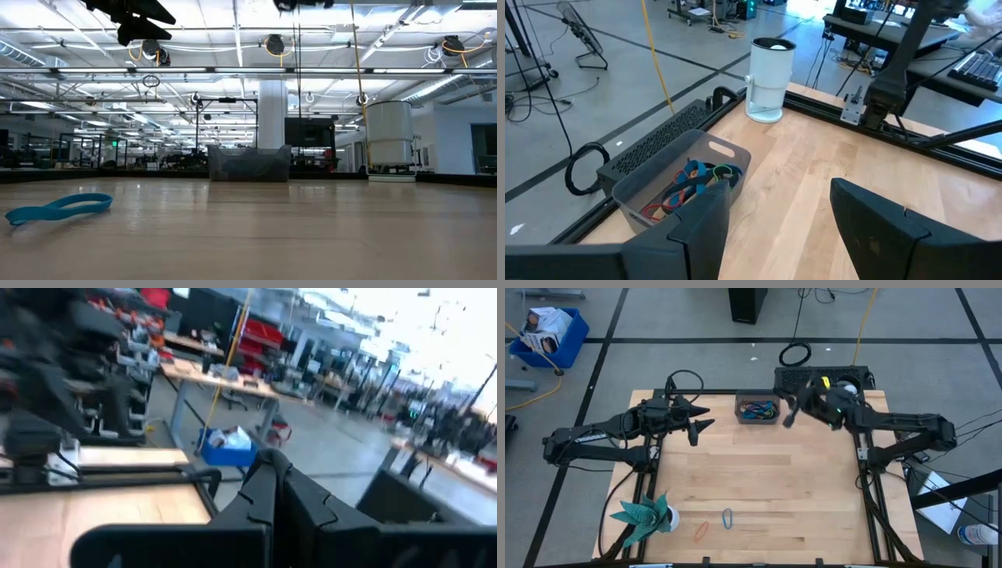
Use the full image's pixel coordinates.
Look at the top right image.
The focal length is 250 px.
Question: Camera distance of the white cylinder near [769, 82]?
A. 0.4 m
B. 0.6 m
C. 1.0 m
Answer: B

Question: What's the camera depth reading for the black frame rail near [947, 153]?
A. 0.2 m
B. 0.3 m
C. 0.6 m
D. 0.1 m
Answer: C

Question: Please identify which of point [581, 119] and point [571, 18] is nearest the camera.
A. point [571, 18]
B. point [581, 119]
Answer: B

